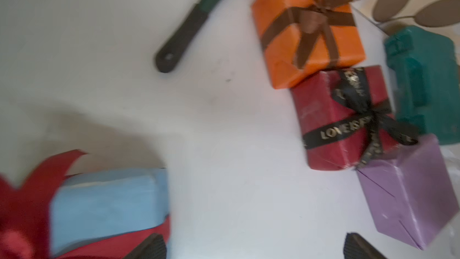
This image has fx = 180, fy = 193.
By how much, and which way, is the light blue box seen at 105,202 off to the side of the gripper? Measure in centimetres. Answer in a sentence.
Lining my fingers up with the light blue box seen at 105,202 takes a sideways move of 11.7 centimetres to the left.
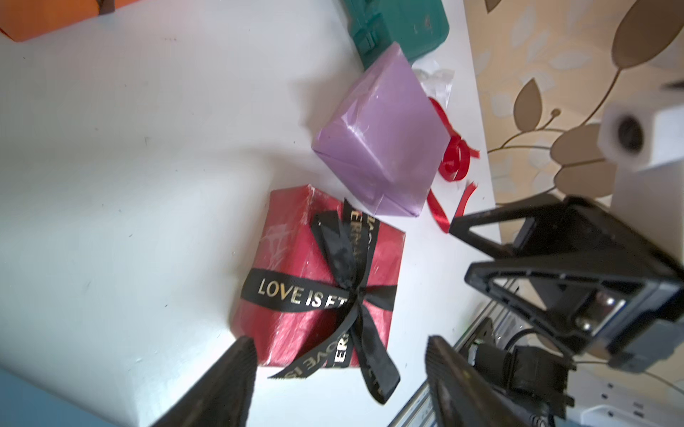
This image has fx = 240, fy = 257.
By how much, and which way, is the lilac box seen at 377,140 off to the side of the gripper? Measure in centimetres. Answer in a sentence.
Lining my fingers up with the lilac box seen at 377,140 takes a sideways move of 3.6 centimetres to the right.
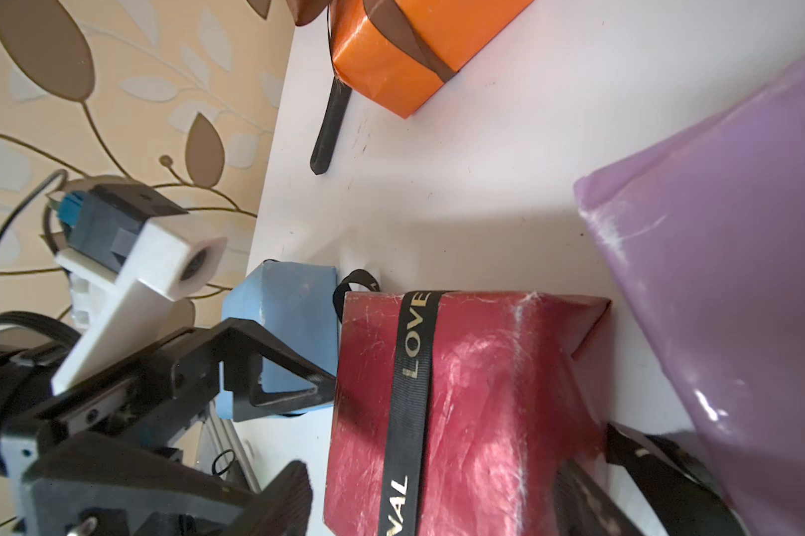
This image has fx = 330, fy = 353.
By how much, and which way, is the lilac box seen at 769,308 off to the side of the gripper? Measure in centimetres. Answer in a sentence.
Lining my fingers up with the lilac box seen at 769,308 takes a sideways move of 7.7 centimetres to the right.
